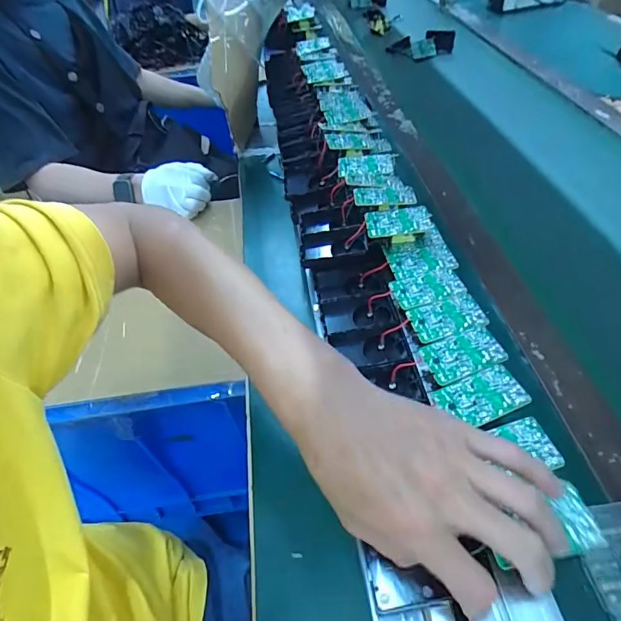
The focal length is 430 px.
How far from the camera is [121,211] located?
1.129 feet

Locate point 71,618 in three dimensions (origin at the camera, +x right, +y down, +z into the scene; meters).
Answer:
(-0.158, 0.203, 0.281)

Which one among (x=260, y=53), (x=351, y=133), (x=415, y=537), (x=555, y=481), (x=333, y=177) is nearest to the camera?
(x=415, y=537)

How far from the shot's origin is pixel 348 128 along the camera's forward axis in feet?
1.909

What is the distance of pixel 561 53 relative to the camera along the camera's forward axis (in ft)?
3.883

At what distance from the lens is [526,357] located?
0.444 m

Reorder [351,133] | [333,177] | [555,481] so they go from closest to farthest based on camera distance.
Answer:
[555,481]
[333,177]
[351,133]

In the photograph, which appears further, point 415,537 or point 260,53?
point 260,53

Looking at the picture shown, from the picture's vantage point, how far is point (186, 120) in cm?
117.7

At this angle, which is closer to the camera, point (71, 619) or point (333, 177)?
point (71, 619)

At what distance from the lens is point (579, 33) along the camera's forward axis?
3.765ft

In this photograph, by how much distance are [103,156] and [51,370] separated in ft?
2.294

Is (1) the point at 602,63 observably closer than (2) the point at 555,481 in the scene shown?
No

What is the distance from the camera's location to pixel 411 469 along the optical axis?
0.231 m

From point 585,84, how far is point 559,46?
23.5 cm

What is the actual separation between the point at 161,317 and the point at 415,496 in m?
0.436

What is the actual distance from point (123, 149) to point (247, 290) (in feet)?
2.383

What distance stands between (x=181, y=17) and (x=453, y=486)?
1280mm

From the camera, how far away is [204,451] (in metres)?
0.604

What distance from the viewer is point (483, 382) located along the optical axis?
1.079 ft

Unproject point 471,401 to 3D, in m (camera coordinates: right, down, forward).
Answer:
(0.121, 0.068, 0.320)

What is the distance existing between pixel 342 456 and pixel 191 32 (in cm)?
127.8

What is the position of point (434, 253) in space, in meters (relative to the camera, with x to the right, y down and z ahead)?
(0.126, -0.058, 0.434)
